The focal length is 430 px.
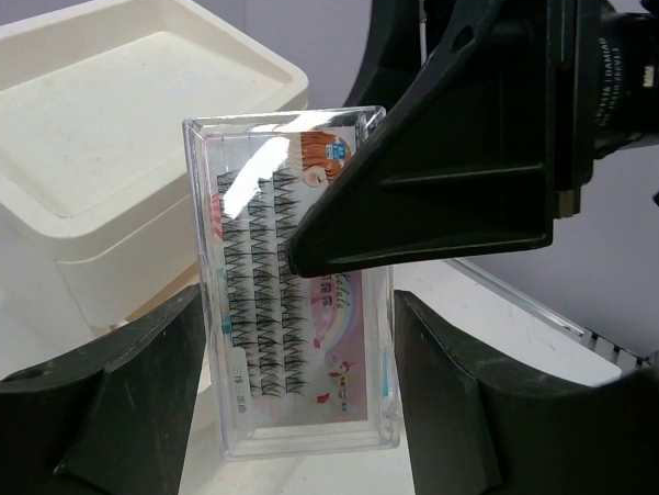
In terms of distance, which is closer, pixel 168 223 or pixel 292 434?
pixel 292 434

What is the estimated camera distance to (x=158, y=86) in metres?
0.371

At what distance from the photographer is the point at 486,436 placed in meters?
0.065

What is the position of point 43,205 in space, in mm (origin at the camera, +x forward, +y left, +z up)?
(248, 169, 25)

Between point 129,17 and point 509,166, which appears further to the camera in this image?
point 129,17

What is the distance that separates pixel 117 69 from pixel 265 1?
344 mm

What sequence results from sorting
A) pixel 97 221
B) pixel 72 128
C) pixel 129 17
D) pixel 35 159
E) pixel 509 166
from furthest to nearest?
1. pixel 129 17
2. pixel 72 128
3. pixel 35 159
4. pixel 97 221
5. pixel 509 166

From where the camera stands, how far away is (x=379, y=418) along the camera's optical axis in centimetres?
14.9

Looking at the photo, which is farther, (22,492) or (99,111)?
(99,111)

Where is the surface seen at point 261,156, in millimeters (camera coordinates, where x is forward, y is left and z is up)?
(136, 22, 29)

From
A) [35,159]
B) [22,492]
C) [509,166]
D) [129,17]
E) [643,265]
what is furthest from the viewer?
[643,265]

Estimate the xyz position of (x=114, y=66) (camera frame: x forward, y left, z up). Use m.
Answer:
(0.379, 0.193, 0.163)

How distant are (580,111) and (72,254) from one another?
0.860ft

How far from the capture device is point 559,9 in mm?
123

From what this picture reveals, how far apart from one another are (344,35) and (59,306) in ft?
1.609

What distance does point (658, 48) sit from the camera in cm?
15.5

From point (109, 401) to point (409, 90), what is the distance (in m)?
0.112

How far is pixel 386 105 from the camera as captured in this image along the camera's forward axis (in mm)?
171

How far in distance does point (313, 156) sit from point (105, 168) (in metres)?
0.218

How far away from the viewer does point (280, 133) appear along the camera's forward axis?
0.136 metres

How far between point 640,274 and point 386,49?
531 millimetres

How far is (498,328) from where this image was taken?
55.5 cm

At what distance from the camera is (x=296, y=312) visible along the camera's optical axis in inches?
5.67
